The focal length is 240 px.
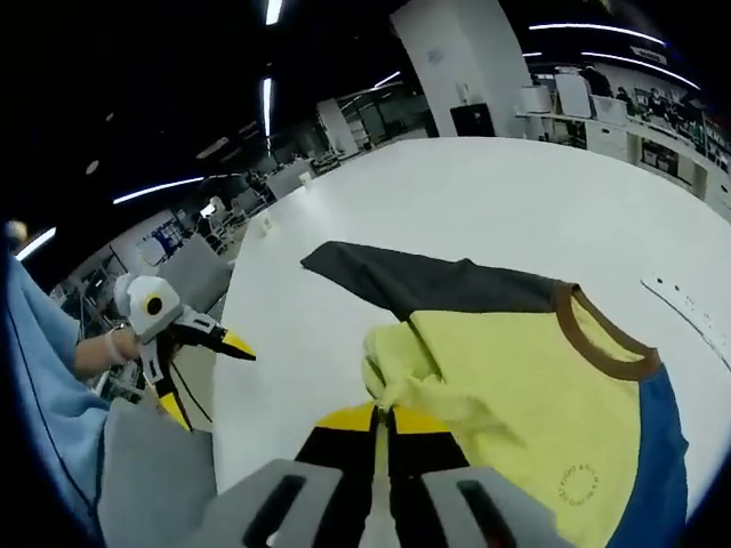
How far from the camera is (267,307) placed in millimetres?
414

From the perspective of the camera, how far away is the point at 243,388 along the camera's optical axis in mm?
285

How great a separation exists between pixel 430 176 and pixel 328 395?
60.4cm

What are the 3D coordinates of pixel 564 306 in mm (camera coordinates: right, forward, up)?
(185, 189, -14)

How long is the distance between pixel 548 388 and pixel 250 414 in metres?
0.321

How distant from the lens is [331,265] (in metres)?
0.417

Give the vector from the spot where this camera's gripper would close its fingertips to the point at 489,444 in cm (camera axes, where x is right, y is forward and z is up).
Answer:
(6.8, 0.7, -5.4)

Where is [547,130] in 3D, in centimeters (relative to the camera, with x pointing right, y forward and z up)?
(184.5, 169.6, 177.5)

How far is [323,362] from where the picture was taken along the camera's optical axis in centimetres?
26.7

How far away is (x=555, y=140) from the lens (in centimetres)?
169.3

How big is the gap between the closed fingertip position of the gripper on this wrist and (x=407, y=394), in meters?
0.042

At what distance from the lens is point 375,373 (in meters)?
0.224

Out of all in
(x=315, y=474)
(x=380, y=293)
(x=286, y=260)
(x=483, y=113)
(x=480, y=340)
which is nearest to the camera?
(x=315, y=474)

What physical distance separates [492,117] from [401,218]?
2.267 m

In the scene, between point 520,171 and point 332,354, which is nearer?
point 332,354

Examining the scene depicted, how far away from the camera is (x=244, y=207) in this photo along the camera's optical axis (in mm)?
4208

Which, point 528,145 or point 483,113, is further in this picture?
point 483,113

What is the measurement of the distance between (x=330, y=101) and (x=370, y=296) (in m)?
5.914

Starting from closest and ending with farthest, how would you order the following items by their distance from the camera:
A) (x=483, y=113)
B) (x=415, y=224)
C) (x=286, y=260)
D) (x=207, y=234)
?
1. (x=415, y=224)
2. (x=286, y=260)
3. (x=483, y=113)
4. (x=207, y=234)

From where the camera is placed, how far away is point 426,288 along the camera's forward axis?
0.941 feet

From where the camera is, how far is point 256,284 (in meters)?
0.514

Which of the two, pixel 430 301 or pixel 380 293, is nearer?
pixel 430 301

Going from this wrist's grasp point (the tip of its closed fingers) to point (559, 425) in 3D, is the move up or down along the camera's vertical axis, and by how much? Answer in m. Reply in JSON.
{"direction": "down", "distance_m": 0.040}

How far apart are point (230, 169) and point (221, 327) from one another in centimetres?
581.2

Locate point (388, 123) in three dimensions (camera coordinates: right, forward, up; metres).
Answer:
(0.214, 4.260, 3.633)

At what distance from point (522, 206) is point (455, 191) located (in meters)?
0.170

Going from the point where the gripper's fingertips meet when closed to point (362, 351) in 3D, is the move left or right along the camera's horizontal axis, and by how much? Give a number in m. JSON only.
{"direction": "left", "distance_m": 0.029}
